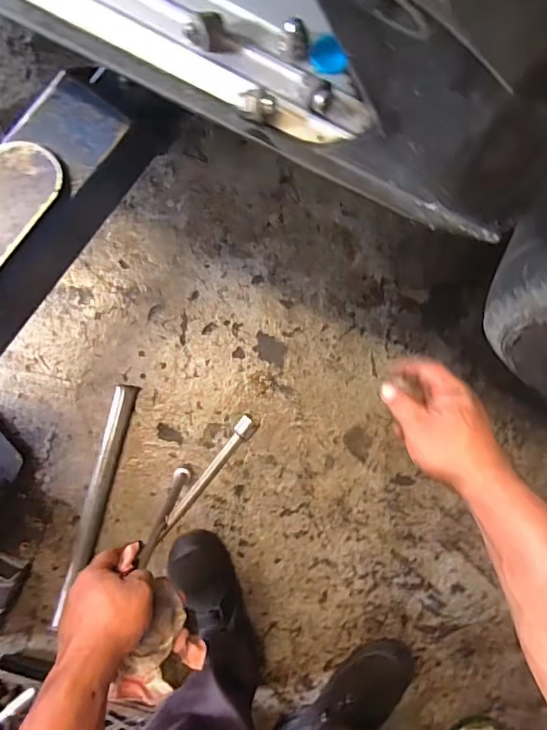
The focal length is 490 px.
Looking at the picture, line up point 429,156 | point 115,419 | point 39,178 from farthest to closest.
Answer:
point 115,419, point 39,178, point 429,156

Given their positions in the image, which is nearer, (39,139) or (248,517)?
(39,139)

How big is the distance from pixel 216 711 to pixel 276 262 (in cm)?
70.9

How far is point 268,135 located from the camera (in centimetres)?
43.3

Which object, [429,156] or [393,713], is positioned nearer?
[429,156]

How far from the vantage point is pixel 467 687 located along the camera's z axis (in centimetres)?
93.6

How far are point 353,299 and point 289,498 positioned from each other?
1.305ft

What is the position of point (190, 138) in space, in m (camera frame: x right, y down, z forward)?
(-0.156, -0.424, 0.923)

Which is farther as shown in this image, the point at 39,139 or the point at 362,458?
the point at 362,458

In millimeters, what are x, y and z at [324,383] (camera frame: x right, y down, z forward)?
(98, 34, 941)

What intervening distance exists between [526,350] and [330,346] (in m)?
0.352

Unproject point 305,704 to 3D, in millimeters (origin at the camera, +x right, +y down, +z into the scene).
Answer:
(56, 602, 882)

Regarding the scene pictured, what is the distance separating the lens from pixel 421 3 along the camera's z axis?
1.027 feet

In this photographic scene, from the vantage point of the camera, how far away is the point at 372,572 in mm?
920

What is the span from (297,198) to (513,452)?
66.2 cm

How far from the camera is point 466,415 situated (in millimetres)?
412

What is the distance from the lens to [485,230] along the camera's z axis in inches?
17.49

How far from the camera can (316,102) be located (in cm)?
42.4

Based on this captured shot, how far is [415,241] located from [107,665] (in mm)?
852

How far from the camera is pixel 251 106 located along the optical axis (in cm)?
41.6

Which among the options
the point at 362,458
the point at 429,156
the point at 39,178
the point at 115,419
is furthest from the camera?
the point at 362,458

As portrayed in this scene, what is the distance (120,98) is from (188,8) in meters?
0.165

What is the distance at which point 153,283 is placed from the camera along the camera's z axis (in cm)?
90.8
